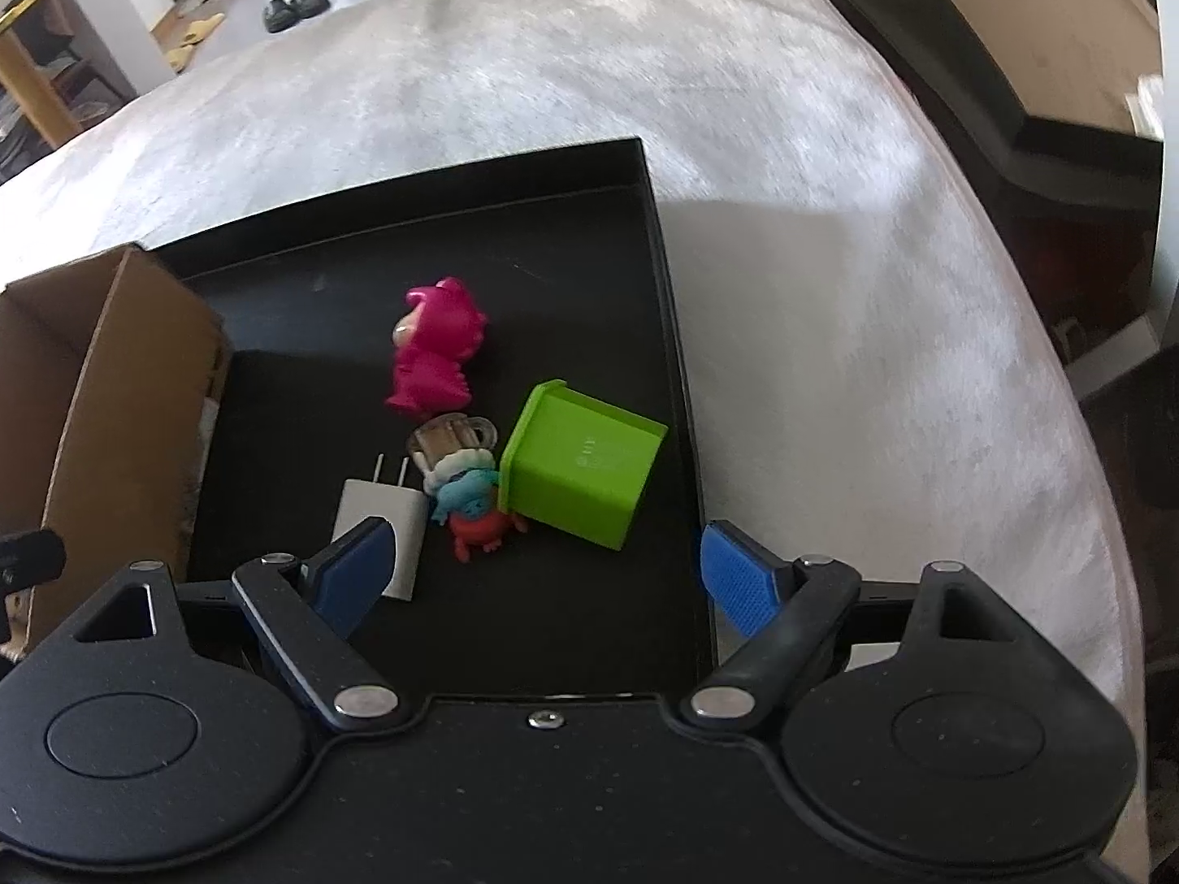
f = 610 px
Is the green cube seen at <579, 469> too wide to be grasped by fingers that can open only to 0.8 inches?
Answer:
yes
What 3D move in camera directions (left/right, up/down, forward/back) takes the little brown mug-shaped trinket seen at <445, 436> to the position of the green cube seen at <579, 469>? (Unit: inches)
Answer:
right by 2.0 inches, down by 0.3 inches, back by 1.7 inches
